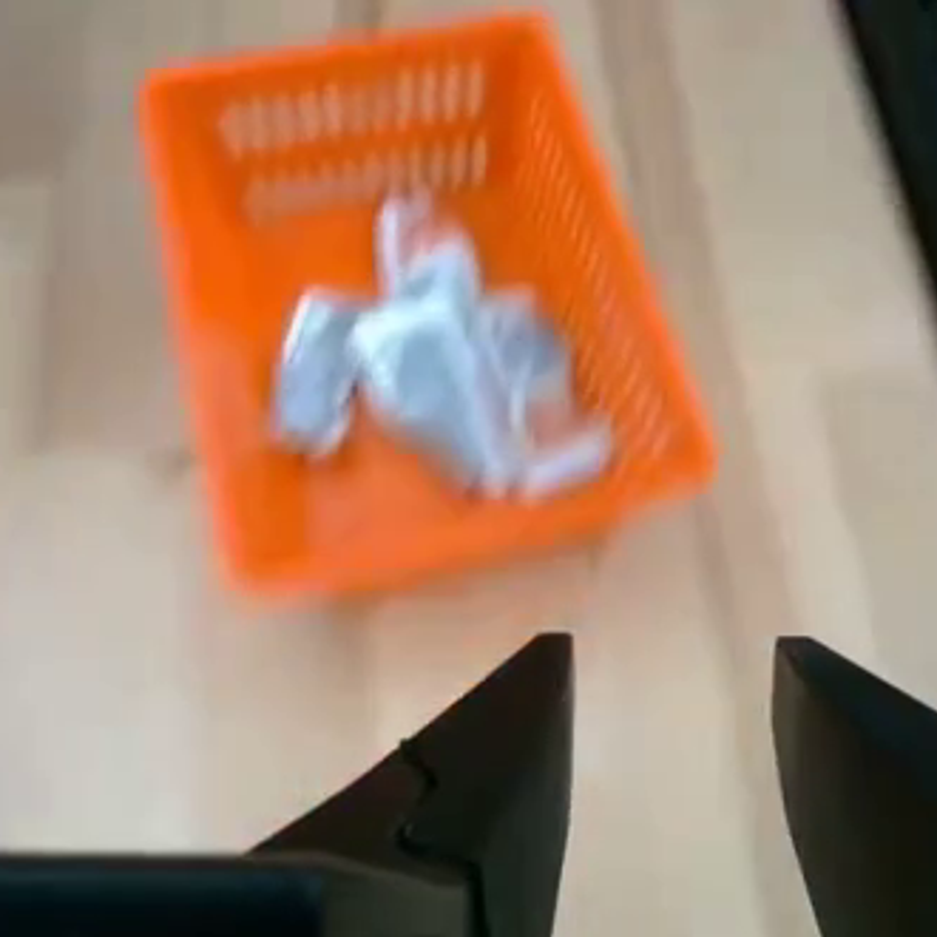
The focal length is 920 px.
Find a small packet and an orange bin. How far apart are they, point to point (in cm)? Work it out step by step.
Small packet: at (316, 370), depth ≈ 26.4 cm
Orange bin: at (291, 132), depth ≈ 26.4 cm
Offset across the image ≈ 7.0 cm
Depth offset = 26.4 − 26.4 = 0.0 cm
Total distance = √(offset across the image² + depth offset²) = √(7.0² + 0.0²) = 7.0 cm
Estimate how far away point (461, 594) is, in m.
0.257
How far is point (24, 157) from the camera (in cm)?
29.7
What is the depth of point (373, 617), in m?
0.252
